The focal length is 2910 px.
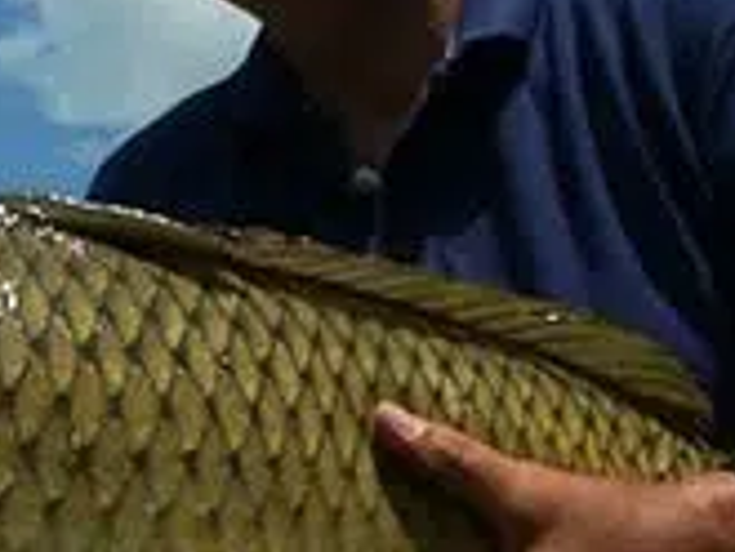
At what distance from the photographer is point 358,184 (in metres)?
2.96

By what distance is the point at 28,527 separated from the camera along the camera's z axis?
220cm

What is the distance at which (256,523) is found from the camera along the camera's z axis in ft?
7.35

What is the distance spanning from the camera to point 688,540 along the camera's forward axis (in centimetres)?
230

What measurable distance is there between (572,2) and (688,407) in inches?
23.9

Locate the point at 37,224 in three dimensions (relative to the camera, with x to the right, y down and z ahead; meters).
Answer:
(-0.27, -0.04, 2.35)

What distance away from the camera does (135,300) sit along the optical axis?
90.8 inches

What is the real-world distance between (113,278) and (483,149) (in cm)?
71

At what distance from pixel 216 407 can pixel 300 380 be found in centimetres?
8

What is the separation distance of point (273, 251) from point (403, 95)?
0.71 metres

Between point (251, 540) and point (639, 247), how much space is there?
0.72 meters

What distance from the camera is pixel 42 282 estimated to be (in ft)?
7.53

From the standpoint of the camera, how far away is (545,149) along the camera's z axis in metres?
2.89

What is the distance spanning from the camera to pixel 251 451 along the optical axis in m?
2.26

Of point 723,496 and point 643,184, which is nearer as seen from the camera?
point 723,496

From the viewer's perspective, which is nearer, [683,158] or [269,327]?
[269,327]

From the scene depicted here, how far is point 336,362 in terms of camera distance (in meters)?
2.33

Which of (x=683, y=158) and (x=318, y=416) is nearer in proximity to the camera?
(x=318, y=416)

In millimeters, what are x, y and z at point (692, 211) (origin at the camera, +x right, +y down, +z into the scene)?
(308, -61, 2816)

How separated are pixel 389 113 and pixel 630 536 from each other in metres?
0.87

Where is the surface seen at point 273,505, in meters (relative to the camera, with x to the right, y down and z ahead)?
(-0.07, 0.18, 2.25)
